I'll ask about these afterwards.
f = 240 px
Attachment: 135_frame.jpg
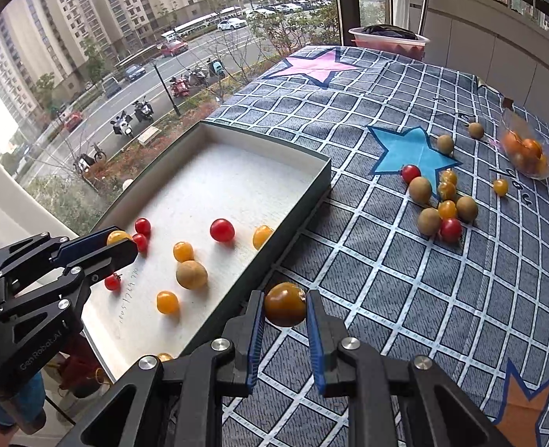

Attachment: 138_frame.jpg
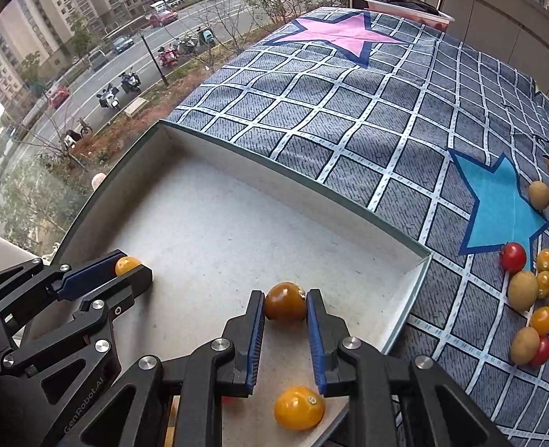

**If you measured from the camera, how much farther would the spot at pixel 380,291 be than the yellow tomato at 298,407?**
About 3.6 cm.

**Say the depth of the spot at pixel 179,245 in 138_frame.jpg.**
It's 15.4 cm away.

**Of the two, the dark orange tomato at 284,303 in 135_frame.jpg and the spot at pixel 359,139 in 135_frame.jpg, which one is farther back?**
That would be the spot at pixel 359,139 in 135_frame.jpg.

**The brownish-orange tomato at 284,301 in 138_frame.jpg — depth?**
Close to 11.1 cm.

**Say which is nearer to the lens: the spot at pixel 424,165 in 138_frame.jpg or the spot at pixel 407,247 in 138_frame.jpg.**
The nearer one is the spot at pixel 407,247 in 138_frame.jpg.

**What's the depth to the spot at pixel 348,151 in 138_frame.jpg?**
Depth: 16.7 cm.

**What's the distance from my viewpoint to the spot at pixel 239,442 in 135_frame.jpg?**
The depth is 13.2 cm.

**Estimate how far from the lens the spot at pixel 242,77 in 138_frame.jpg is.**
I'd estimate 23.7 cm.

